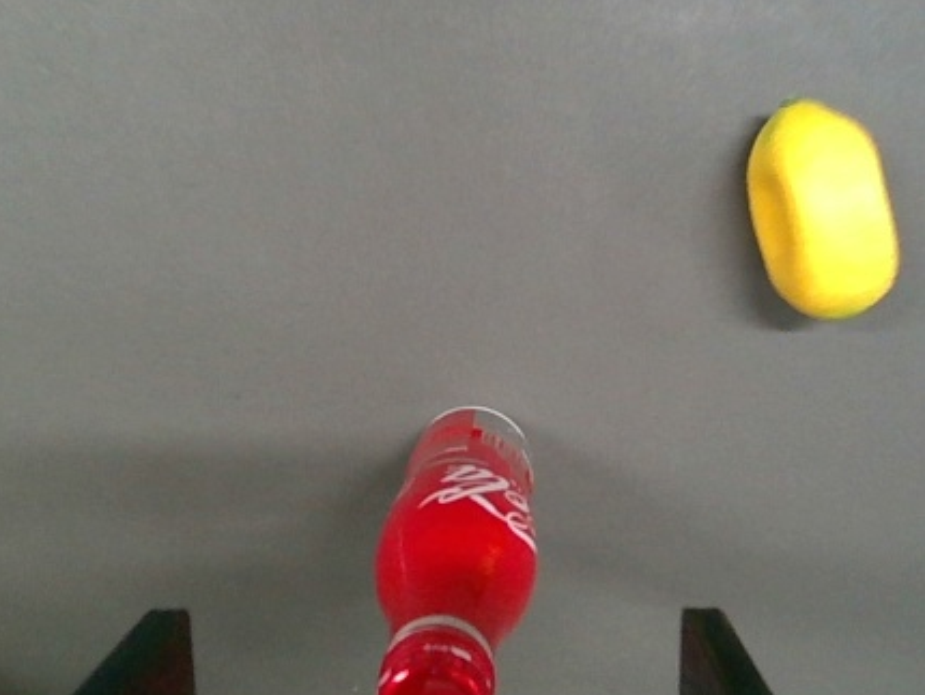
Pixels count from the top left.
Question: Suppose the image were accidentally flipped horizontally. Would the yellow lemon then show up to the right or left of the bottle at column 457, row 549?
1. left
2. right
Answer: 1

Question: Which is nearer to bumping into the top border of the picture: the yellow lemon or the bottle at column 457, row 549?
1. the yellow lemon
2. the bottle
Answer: 1

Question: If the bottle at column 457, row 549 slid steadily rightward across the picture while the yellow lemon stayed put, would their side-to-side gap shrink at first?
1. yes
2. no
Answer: 1

